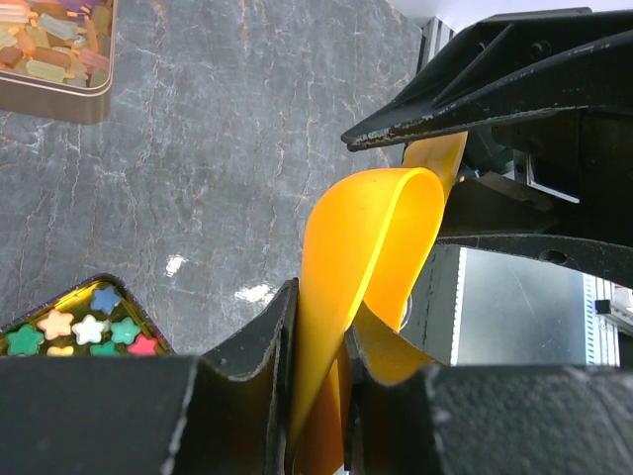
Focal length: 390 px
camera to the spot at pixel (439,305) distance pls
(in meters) 0.552 meters
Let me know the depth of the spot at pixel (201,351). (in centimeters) 37.8 centimeters
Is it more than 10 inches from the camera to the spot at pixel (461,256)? yes
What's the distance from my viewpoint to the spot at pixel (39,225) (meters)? 0.333 meters
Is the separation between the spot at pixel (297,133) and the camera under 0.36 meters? no
